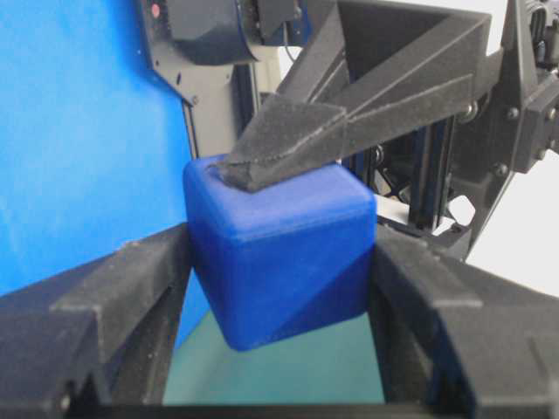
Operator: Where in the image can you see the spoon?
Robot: I can't spot any spoon.
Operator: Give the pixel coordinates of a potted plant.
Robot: I can't find the potted plant in this picture.
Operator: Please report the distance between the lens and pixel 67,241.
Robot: Somewhere near 47.3 cm.
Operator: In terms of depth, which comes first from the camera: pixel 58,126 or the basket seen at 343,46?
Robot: I can't see the basket here.
